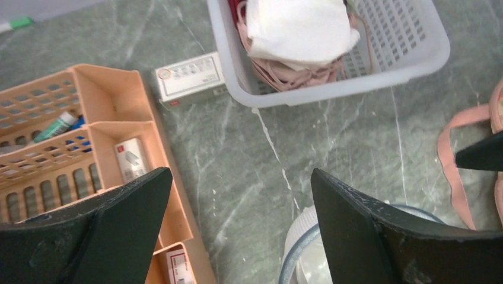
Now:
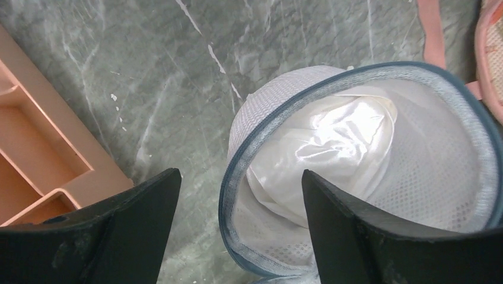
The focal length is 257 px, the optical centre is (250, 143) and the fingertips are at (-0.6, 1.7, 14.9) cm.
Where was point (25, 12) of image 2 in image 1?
[181, 135]
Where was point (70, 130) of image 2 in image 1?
[185, 206]
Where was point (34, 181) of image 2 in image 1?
[161, 236]
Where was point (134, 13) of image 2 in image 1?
[240, 143]
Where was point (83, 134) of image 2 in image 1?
[189, 212]
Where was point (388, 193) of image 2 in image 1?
out of view
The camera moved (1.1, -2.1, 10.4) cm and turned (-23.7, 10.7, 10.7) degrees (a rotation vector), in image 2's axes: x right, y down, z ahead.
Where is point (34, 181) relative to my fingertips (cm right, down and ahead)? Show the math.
In image 1: (161, 236)
Lens distortion: small
With the camera's turn undone = (161, 236) rotated by (23.7, -10.7, -10.7) degrees = (121, 148)
Shift in x = 121 - 34 = 87 px
Pixels from centre = 121 - 250 = -129 px
Depth = (focal length * move right - pixels from centre * move ahead) / shift = (257 * 1.1 - (-129) * 10.4) / 87 = (282.7 - (-1341.6)) / 87 = 1624.3 / 87 = 18.7 cm
Right of the camera ≈ -16.0 cm
Down from the camera ≈ 2.8 cm
From the fingertips = (right, down, depth) - fingertips = (-16.0, 2.8, 18.7) - (-0.6, 1.7, 14.9) = (-15.4, 1.1, 3.8) cm
Between the fingers? no
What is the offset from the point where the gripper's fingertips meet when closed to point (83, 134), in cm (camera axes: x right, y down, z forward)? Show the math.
In image 1: (189, 212)
Lens distortion: small
With the camera's turn undone = (189, 212) rotated by (23.7, -10.7, -10.7) degrees = (143, 120)
Shift in x = 143 - 83 = 60 px
Pixels from centre = 143 - 250 = -107 px
Depth = (focal length * move right - pixels from centre * move ahead) / shift = (257 * 1.1 - (-107) * 10.4) / 60 = (282.7 - (-1112.8)) / 60 = 1395.5 / 60 = 23.3 cm
Right of the camera ≈ -15.4 cm
Down from the camera ≈ -0.8 cm
From the fingertips = (right, down, depth) - fingertips = (-15.4, -0.8, 23.3) - (-0.6, 1.7, 14.9) = (-14.8, -2.5, 8.4) cm
Between the fingers? no
